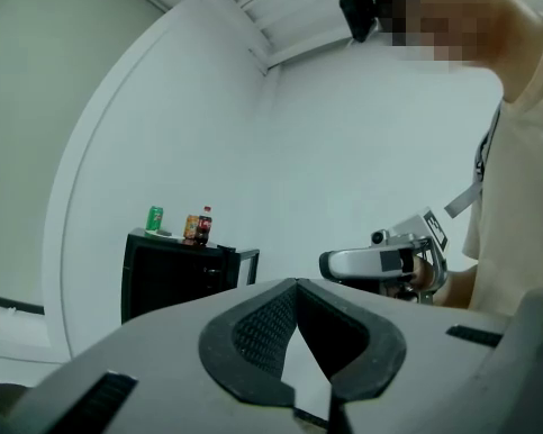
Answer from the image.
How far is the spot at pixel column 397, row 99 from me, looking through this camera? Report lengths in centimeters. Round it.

72 cm

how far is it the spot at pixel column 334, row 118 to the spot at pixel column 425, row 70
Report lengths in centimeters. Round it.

78 cm

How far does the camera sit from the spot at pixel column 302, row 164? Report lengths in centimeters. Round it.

100 cm

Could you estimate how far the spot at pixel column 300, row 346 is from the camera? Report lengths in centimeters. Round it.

79 cm

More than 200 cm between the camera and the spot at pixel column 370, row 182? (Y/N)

N

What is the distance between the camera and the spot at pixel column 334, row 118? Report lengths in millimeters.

933 mm

